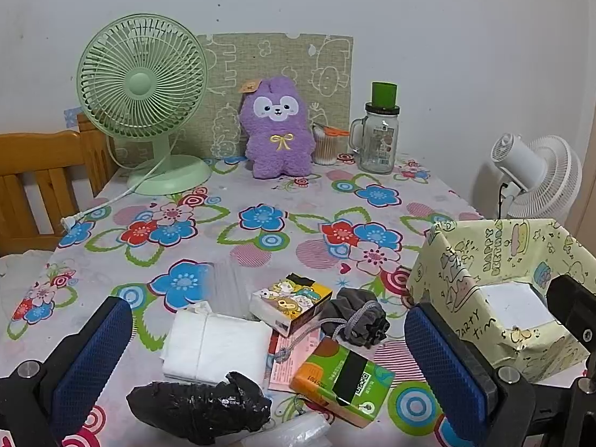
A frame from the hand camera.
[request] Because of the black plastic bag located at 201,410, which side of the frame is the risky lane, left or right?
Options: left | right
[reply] left
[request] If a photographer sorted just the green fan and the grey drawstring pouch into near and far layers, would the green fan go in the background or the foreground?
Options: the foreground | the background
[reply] the background
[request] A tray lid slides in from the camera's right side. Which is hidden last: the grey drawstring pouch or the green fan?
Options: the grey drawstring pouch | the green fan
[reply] the green fan
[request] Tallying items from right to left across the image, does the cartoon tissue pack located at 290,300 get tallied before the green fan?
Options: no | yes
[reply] yes
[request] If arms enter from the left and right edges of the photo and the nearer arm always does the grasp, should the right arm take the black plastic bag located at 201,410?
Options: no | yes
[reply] no
